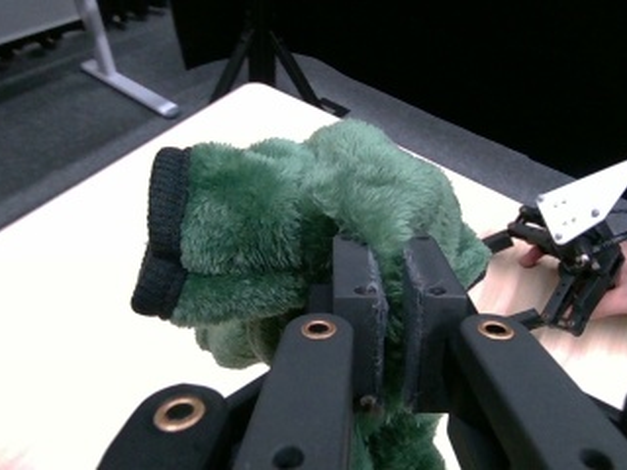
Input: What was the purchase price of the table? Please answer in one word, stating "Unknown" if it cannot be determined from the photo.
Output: Unknown
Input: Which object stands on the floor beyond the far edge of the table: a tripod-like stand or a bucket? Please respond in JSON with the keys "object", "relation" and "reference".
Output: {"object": "tripod-like stand", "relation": "beyond the far edge of", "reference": "table"}
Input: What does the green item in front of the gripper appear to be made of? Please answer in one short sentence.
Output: It appears to be made of a soft, fluffy fabric.
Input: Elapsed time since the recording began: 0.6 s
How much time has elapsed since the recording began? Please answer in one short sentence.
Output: The elapsed time since the recording began is 0.6 s.
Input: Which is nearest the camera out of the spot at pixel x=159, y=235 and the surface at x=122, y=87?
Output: spot at pixel x=159, y=235
